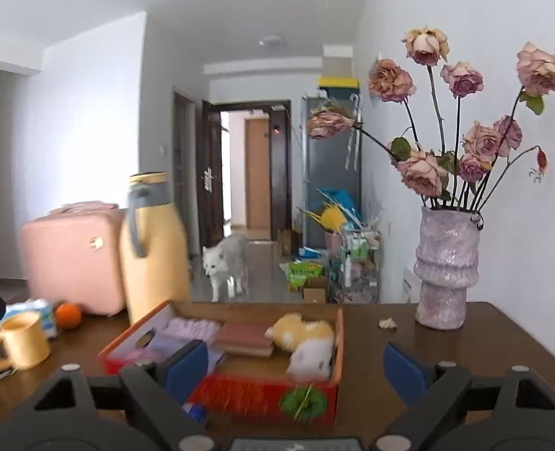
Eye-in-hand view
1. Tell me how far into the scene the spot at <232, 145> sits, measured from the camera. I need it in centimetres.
519.0 centimetres
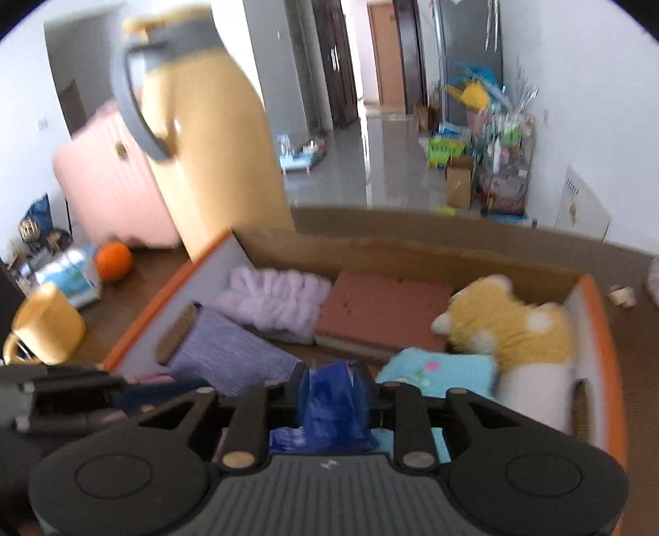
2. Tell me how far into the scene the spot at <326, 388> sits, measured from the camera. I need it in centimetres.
13.5 centimetres
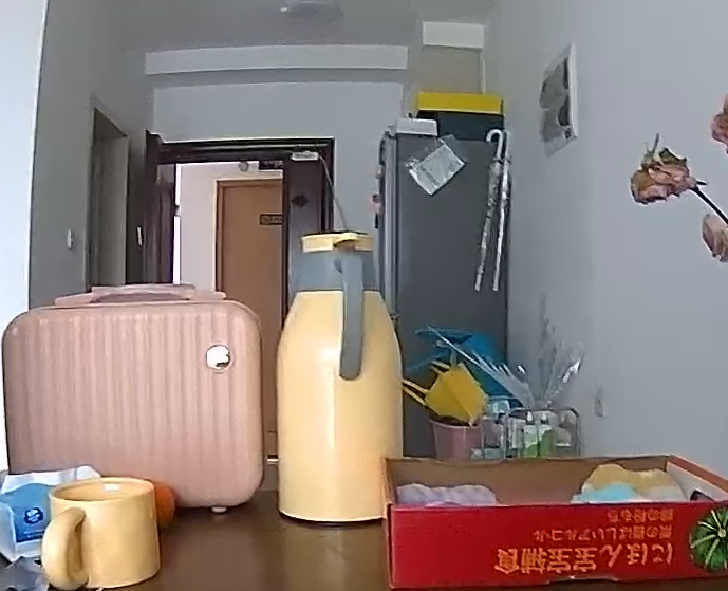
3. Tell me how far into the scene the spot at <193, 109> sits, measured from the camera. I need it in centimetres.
517.3 centimetres
